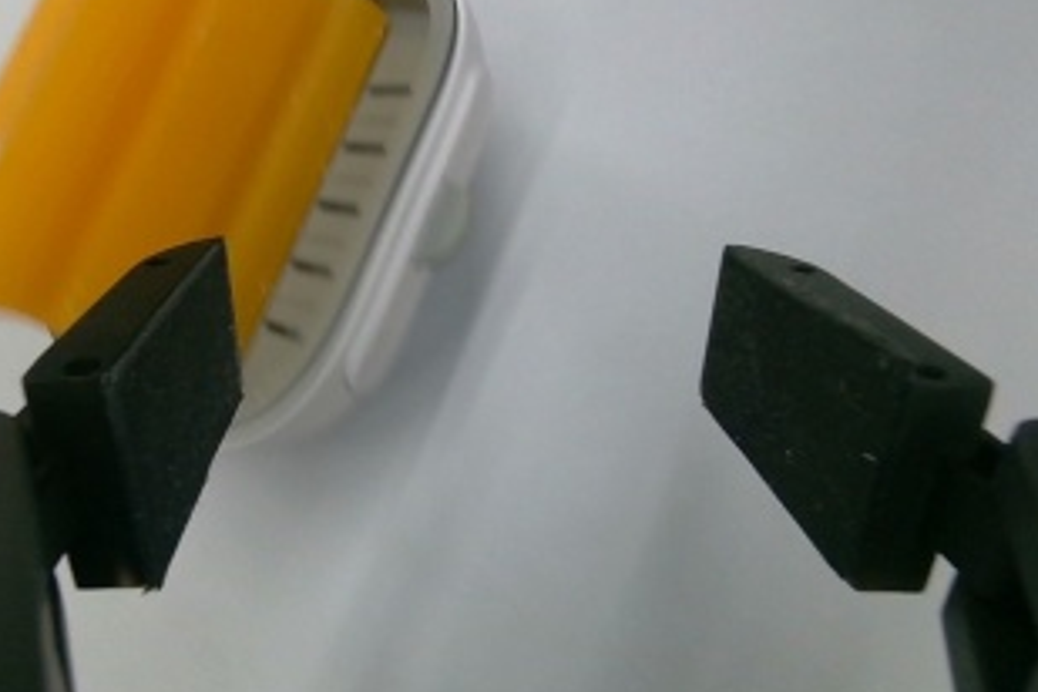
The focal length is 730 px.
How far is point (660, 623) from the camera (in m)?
0.193
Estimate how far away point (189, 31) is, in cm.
16.6
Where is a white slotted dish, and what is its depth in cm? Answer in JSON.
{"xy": [384, 223], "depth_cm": 18.2}
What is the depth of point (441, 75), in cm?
18.3
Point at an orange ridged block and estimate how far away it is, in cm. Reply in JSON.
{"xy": [152, 109], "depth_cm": 16.4}
